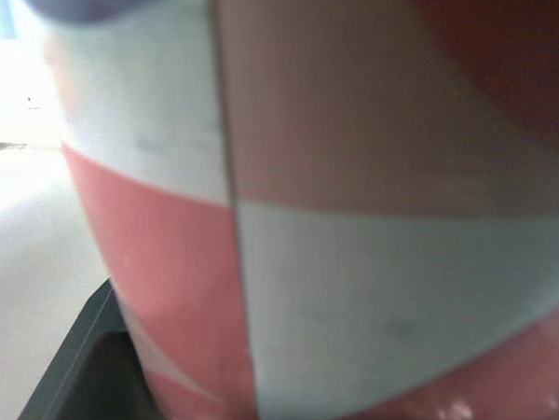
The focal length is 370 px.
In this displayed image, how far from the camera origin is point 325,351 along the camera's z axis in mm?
61

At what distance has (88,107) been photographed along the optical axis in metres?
0.069

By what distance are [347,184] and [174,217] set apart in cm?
2.8

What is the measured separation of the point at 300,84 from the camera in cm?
4.7

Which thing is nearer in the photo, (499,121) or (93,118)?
(499,121)

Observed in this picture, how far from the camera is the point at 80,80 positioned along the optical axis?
62mm

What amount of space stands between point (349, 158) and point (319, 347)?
0.106ft

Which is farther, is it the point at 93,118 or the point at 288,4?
the point at 93,118

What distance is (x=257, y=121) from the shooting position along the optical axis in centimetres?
5.0

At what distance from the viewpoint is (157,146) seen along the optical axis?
0.057m

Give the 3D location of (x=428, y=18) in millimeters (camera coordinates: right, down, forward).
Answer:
(18, -23, 44)

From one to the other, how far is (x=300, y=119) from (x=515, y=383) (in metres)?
0.056

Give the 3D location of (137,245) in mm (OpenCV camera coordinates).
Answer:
(-25, 6, 66)

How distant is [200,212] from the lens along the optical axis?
0.057m

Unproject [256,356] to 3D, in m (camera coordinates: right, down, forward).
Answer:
(-0.004, 0.025, 0.064)

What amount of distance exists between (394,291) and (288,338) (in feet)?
0.063

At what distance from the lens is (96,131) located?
0.068m

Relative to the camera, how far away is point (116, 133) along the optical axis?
0.201 ft
